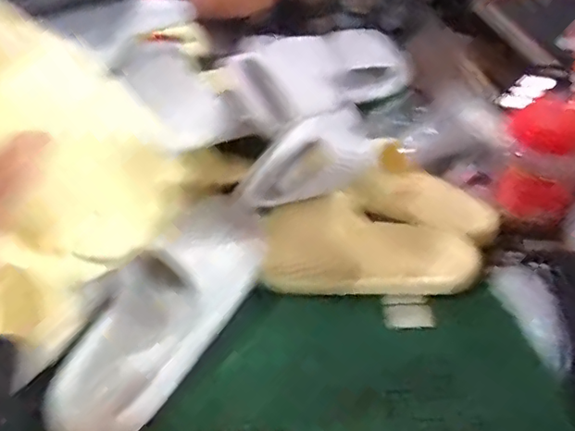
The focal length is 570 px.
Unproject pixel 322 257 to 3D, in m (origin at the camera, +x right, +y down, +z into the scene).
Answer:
(0.036, 0.043, 0.581)

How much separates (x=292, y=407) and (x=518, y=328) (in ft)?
0.735

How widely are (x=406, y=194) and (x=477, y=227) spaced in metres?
0.086

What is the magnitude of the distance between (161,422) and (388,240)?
0.927ft

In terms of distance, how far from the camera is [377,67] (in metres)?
0.904

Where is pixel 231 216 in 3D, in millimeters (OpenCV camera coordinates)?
(-56, 1, 578)

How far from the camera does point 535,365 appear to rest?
0.514m

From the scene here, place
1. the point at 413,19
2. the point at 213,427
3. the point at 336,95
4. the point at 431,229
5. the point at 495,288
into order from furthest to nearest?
the point at 413,19, the point at 336,95, the point at 431,229, the point at 495,288, the point at 213,427

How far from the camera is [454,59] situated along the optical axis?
1259 mm

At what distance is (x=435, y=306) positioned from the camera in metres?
0.570

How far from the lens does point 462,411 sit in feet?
1.636

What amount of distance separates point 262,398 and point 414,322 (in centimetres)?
17.1

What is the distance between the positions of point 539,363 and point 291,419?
22.9 centimetres

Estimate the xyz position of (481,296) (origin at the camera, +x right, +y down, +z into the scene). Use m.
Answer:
(0.190, 0.079, 0.559)

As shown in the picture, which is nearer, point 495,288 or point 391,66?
point 495,288

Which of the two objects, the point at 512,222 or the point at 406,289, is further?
the point at 512,222

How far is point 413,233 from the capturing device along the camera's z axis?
60.9 centimetres

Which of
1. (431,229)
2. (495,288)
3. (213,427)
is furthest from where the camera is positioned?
(431,229)

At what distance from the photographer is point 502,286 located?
21.84 inches

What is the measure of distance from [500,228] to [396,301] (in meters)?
0.164

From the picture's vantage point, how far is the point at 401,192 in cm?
65.3

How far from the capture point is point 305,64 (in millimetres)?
901
